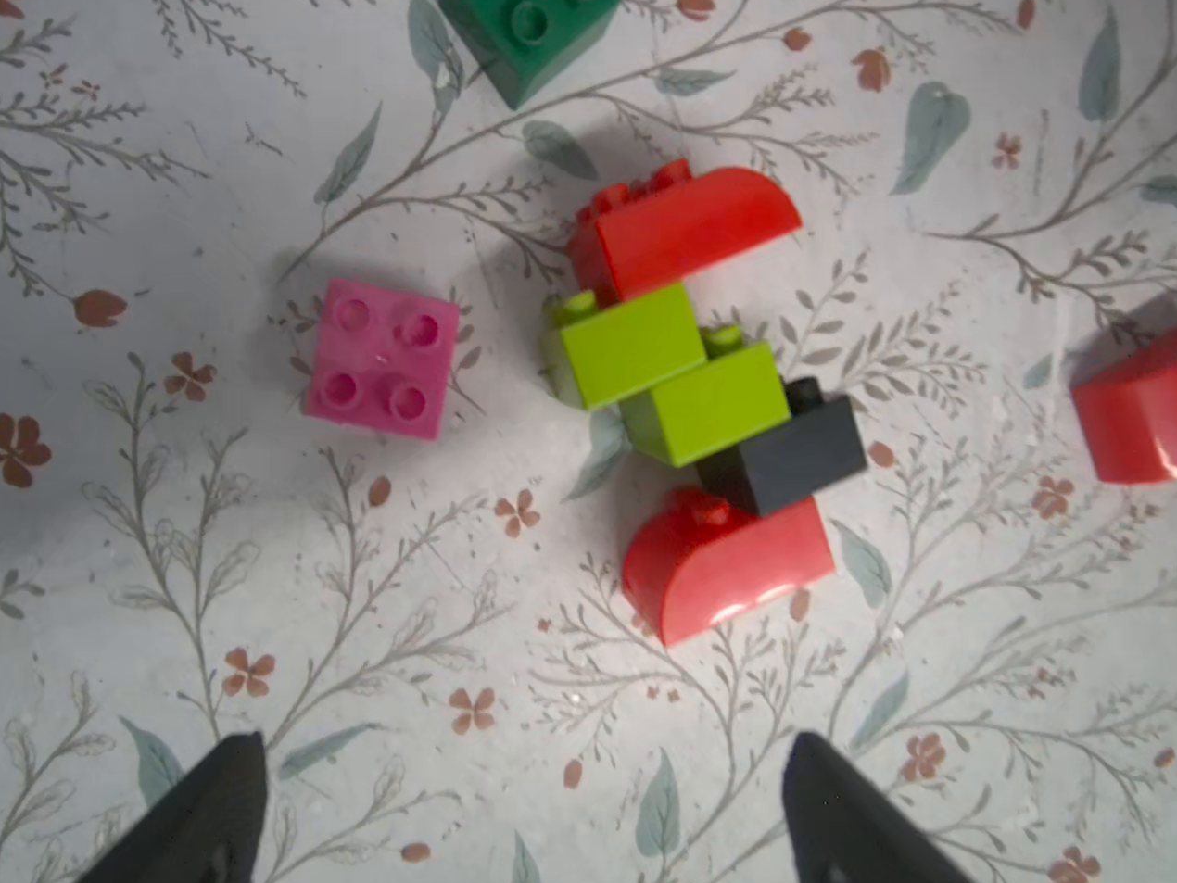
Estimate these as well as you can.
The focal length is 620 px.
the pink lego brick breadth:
1.2 inches
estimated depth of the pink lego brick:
5.8 inches
